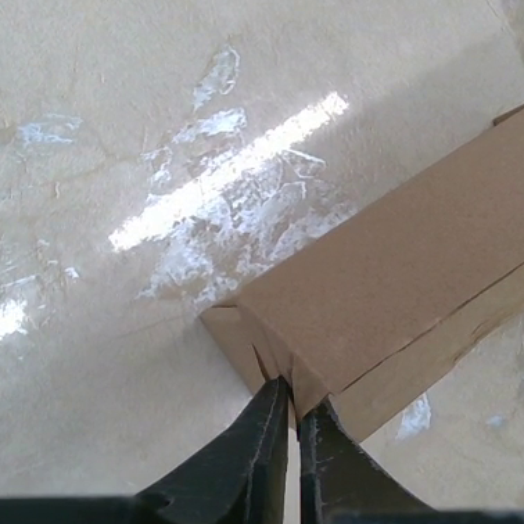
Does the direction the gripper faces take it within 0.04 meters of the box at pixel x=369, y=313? yes
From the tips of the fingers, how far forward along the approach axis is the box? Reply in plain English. About 0.018 meters, forward only.
